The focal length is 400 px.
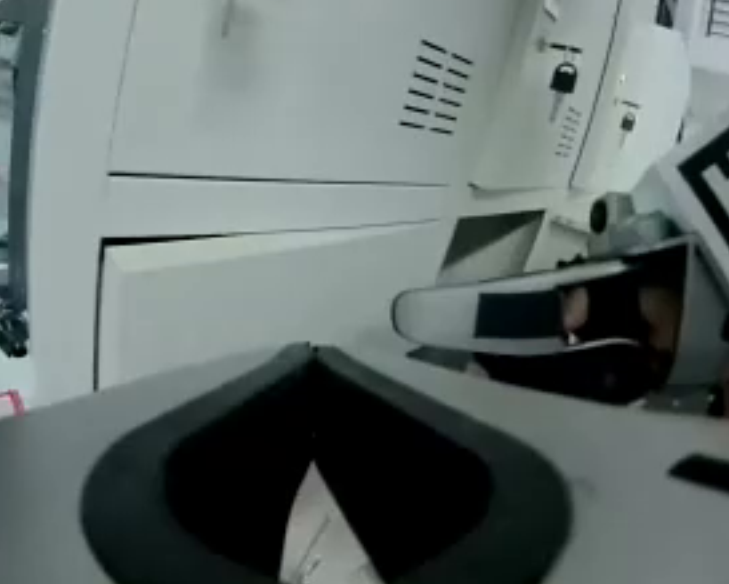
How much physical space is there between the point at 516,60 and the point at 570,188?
0.32m

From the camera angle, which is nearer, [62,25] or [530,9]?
[62,25]

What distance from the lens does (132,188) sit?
0.504 feet

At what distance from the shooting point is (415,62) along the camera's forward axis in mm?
226

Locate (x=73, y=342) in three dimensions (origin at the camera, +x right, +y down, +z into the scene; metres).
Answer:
(-0.141, 0.034, 0.178)

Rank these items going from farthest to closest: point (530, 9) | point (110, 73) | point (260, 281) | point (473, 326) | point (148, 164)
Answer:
point (530, 9) → point (260, 281) → point (473, 326) → point (148, 164) → point (110, 73)

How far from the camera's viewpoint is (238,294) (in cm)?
22.2

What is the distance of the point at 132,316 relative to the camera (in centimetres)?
17.6

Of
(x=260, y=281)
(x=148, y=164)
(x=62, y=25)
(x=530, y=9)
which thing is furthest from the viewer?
(x=530, y=9)

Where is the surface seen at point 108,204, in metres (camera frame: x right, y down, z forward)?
(-0.110, -0.032, 0.151)

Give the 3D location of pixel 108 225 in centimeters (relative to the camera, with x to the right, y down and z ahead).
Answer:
(-11.2, -2.3, 15.6)

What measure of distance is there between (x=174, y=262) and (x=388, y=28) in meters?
0.17

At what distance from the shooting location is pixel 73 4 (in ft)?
0.31

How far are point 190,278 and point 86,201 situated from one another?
0.06m

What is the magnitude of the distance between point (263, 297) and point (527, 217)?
46.1 cm

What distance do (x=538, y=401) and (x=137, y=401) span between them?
0.251ft

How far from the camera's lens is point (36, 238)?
0.451ft

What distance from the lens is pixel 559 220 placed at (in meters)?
0.54

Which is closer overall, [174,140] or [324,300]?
[174,140]

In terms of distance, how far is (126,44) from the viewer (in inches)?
4.57

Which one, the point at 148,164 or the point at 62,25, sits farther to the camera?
the point at 148,164

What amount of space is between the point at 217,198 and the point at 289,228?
0.175 feet

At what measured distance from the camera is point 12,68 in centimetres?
55.1
